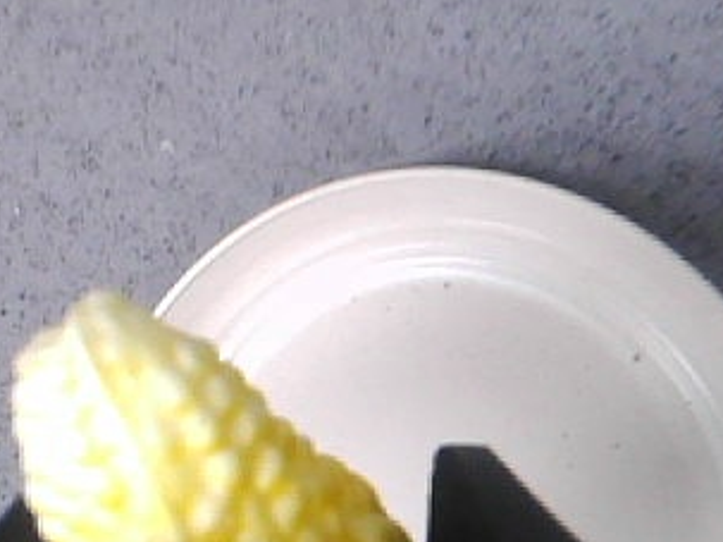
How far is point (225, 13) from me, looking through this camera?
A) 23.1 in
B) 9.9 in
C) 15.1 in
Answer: C) 15.1 in
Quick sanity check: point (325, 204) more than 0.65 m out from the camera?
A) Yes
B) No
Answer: B) No
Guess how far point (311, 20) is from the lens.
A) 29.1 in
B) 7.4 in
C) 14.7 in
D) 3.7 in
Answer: C) 14.7 in
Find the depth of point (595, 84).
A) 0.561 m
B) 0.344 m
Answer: B) 0.344 m
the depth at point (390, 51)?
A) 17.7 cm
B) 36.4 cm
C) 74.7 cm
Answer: B) 36.4 cm
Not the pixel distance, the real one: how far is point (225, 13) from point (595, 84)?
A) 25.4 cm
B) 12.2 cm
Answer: B) 12.2 cm
